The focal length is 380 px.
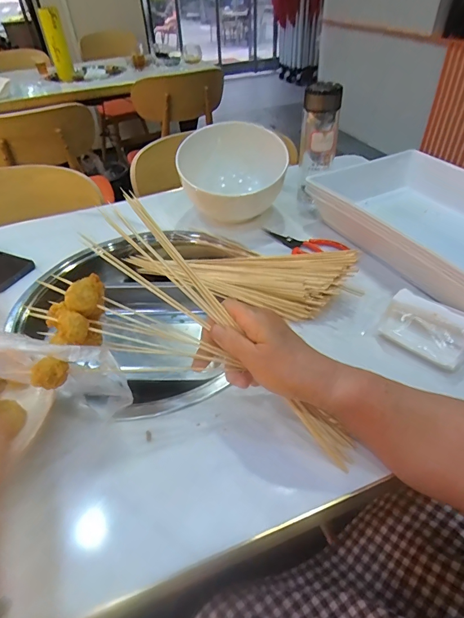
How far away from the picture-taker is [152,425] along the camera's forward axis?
41.2 cm

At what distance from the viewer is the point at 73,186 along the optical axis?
0.79m

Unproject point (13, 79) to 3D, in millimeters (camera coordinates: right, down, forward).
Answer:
(-1101, -1155, 1913)

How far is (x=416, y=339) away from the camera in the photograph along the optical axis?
46.0cm

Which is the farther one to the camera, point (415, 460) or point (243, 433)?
point (243, 433)

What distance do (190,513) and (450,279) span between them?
0.40 m

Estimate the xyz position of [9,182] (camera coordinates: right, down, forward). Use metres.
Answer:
(-0.452, -0.256, 0.771)

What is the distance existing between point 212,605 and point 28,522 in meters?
0.28

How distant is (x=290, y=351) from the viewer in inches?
13.20

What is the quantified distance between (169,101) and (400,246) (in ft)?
4.19

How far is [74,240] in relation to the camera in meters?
0.78

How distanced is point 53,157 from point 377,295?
1.15m

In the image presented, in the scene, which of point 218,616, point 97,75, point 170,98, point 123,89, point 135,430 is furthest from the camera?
point 97,75

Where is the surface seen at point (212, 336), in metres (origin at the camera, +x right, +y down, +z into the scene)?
(-0.020, 0.028, 0.383)

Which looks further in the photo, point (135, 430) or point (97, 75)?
point (97, 75)

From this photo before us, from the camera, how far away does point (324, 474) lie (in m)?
0.36

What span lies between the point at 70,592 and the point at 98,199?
0.70 meters

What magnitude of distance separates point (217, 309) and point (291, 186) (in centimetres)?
47.0

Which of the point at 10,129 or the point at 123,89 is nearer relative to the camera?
the point at 10,129

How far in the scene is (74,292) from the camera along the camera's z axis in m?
0.35

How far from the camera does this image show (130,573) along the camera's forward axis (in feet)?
1.04

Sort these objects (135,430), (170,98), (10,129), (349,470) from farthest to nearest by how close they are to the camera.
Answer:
(170,98), (10,129), (135,430), (349,470)

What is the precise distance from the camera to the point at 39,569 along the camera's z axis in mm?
322
